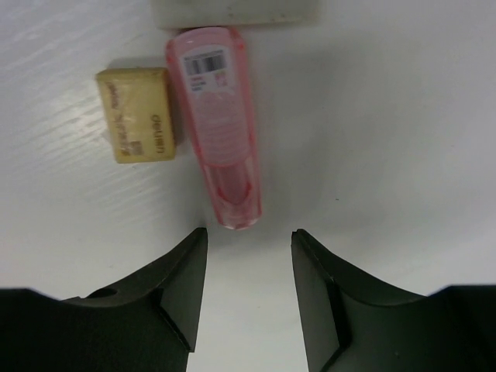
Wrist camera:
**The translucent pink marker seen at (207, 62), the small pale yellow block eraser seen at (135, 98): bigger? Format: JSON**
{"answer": "translucent pink marker"}

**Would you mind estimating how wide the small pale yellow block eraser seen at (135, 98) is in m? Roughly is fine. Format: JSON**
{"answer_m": 0.02}

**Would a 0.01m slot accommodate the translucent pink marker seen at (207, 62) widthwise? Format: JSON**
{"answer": false}

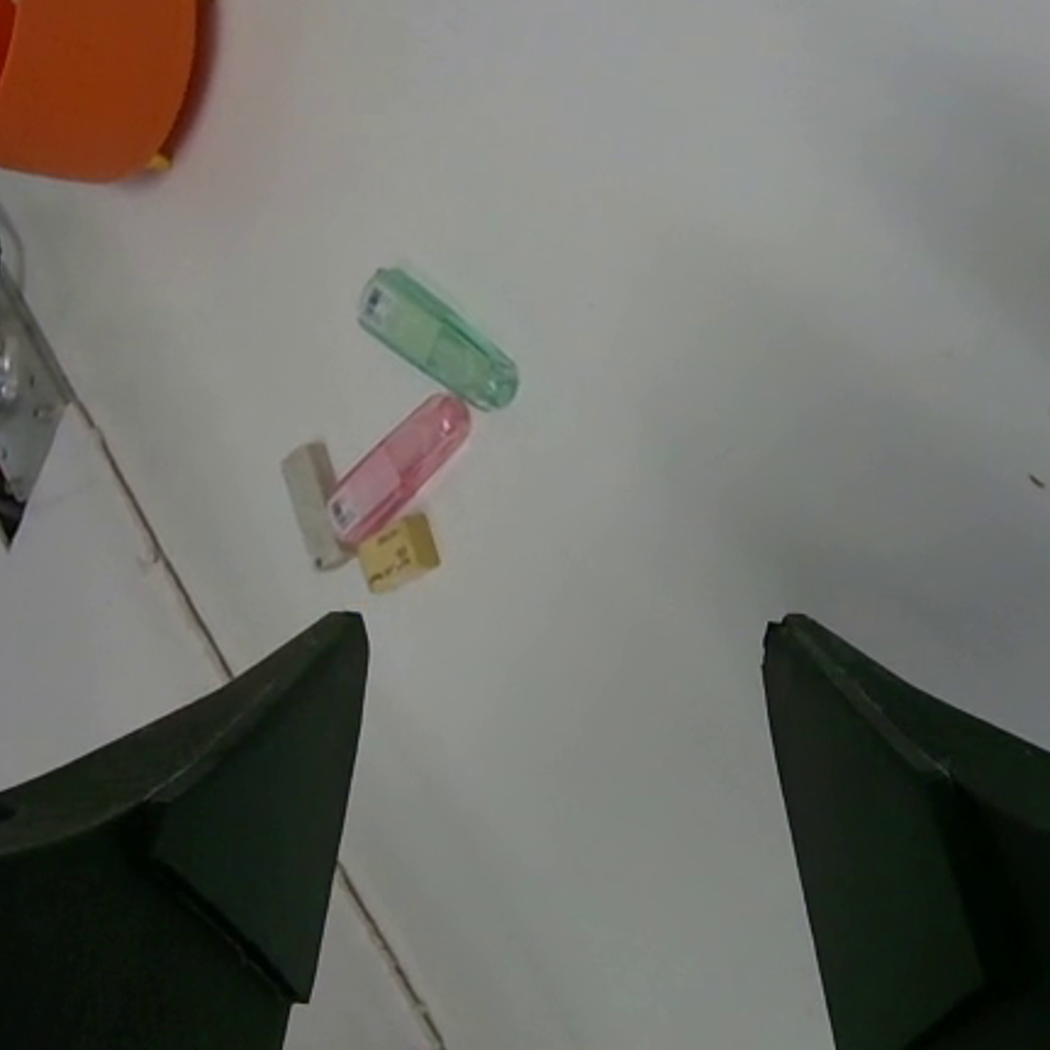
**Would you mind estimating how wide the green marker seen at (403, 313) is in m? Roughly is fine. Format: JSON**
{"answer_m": 0.03}

